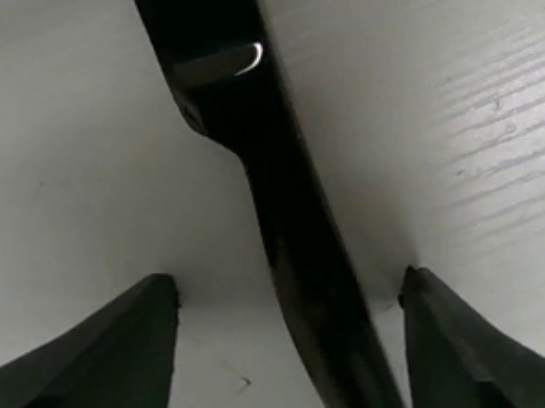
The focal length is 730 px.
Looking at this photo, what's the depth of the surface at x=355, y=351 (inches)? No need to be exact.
6
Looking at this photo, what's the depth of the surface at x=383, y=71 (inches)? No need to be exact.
5
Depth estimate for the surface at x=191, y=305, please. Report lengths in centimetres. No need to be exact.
15
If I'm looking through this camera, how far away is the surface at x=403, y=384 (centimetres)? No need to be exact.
16
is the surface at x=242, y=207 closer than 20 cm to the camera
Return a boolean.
true
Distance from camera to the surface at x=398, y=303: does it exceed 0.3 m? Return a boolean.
false
